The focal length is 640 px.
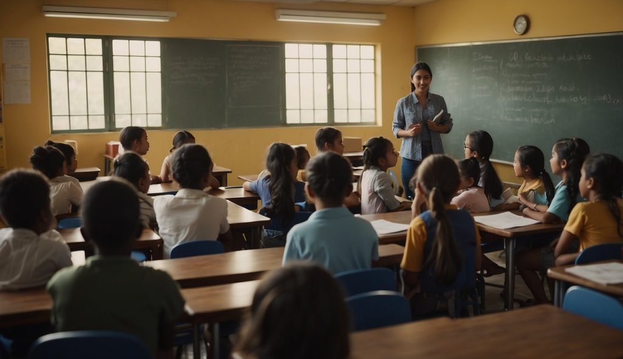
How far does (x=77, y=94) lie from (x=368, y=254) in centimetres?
573

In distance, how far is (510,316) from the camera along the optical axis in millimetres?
1979

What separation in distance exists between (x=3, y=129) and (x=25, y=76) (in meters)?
0.64

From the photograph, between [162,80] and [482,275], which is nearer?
[482,275]

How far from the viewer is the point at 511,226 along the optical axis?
358cm

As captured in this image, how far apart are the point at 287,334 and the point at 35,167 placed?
3360 mm

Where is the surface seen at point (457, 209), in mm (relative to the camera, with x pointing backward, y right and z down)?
(-2840, 647, 133)

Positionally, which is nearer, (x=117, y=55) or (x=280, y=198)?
(x=280, y=198)

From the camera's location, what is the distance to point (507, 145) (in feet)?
23.3

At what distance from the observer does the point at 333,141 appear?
4930 mm

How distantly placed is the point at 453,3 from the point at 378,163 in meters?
4.55

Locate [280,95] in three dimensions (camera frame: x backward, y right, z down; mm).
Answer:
(-8250, -395, -1083)

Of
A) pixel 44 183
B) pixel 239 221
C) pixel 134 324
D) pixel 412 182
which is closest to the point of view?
pixel 134 324

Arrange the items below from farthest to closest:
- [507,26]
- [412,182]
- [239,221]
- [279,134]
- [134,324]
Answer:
[279,134] → [507,26] → [239,221] → [412,182] → [134,324]

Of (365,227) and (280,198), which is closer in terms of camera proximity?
(365,227)

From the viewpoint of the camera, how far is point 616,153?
5758 mm

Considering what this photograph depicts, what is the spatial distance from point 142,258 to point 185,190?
0.56 metres

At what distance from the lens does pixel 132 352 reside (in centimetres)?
163

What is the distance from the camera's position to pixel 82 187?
5.14 m

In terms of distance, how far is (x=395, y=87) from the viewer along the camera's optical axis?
8852 mm

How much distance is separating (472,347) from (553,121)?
5.23 meters

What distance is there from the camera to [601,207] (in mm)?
3047

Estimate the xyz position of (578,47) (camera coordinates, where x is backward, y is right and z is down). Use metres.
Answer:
(-6.11, 2.54, -1.25)
